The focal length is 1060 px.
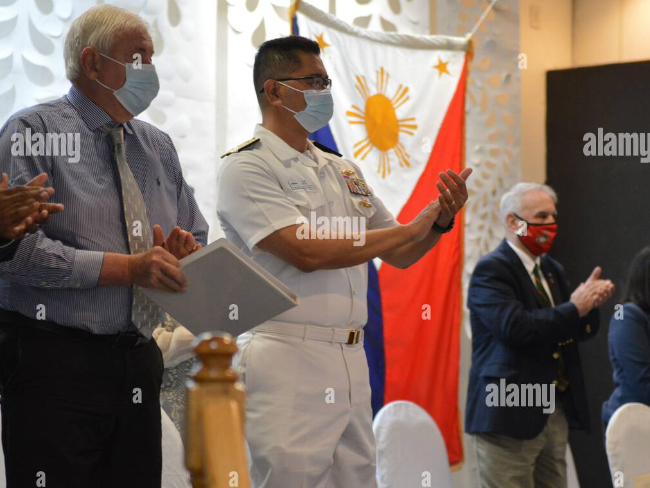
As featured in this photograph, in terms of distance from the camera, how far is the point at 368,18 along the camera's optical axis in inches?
247

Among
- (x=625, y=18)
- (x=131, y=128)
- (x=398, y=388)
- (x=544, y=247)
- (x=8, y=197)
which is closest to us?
(x=8, y=197)

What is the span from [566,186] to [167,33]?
3408 millimetres

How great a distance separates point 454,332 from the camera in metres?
6.27

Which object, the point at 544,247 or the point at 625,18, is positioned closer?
the point at 544,247

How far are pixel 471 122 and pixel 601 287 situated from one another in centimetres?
271

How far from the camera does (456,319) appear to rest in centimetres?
628

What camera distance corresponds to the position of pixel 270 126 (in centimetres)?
318

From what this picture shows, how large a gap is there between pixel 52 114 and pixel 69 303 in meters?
0.47

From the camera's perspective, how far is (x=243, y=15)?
18.3 feet

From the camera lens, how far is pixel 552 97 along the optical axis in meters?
7.62

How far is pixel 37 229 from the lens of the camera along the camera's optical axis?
2.35 meters

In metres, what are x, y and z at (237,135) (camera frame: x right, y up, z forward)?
(-0.45, 0.56, 5.50)

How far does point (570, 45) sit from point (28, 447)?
650cm

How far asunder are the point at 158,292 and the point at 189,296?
0.27 ft

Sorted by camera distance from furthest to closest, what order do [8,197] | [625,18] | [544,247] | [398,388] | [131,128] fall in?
1. [625,18]
2. [398,388]
3. [544,247]
4. [131,128]
5. [8,197]

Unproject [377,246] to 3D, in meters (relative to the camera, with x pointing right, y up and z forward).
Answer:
(0.14, -0.01, 2.89)

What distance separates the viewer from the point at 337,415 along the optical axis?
9.45ft

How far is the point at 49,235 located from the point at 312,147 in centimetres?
100

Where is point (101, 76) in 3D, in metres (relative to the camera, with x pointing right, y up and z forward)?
(-0.55, 0.41, 2.63)

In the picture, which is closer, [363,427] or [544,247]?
[363,427]

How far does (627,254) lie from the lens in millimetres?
7149

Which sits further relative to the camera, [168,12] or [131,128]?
[168,12]
